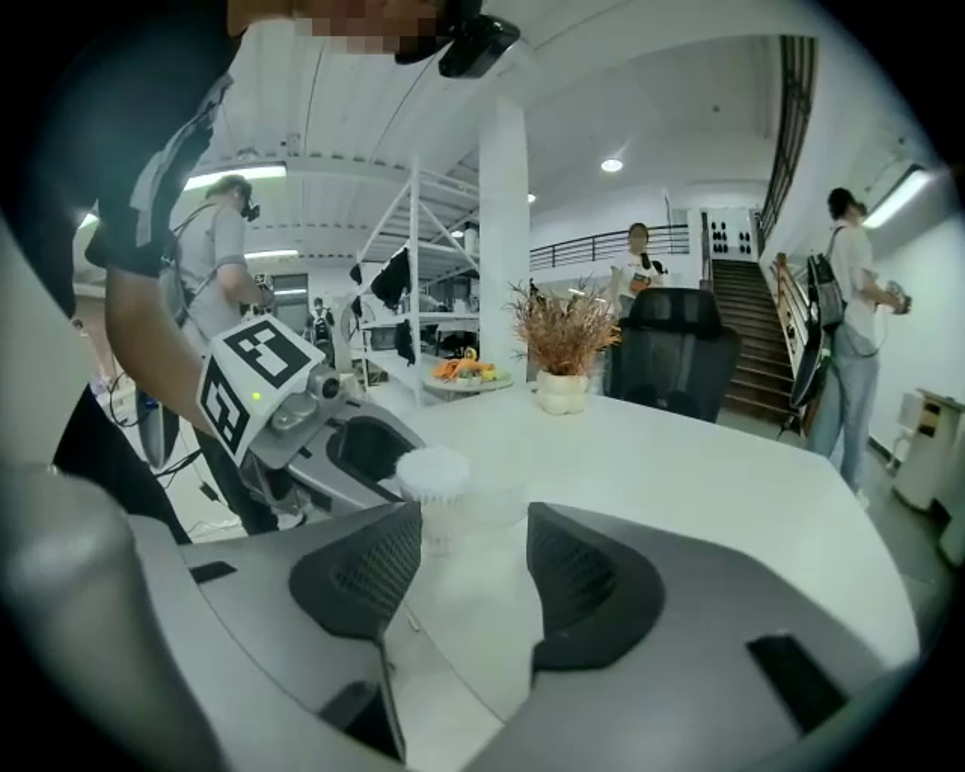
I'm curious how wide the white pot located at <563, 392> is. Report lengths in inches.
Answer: Somewhere near 4.0 in.
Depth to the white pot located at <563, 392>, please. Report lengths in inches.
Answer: 16.5 in or so.
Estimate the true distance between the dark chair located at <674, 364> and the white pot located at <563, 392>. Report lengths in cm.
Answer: About 61.6 cm apart.
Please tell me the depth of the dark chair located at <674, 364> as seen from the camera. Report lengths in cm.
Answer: Roughly 67.5 cm from the viewpoint.
